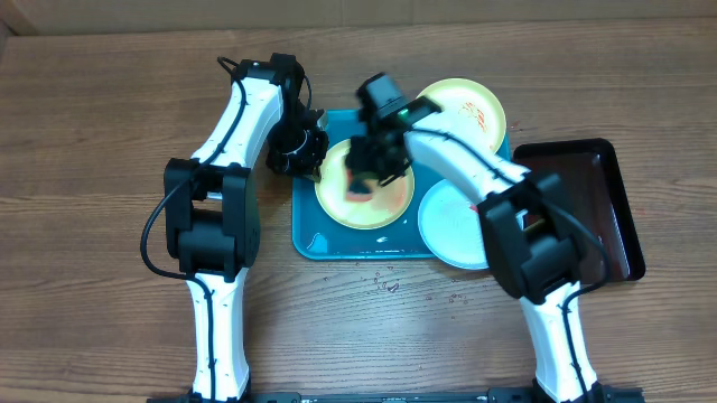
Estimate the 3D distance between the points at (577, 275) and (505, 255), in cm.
10.2
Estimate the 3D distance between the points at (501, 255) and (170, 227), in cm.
36.3
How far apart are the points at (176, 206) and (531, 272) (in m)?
0.39
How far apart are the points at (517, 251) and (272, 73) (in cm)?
40.0
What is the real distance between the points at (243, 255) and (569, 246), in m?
0.36
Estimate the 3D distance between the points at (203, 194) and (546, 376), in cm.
49.3
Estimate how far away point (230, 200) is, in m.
0.55
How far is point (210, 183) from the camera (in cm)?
58.6
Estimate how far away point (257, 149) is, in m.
0.64
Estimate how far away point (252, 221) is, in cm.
58.9
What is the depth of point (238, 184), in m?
0.55
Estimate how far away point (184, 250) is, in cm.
58.1
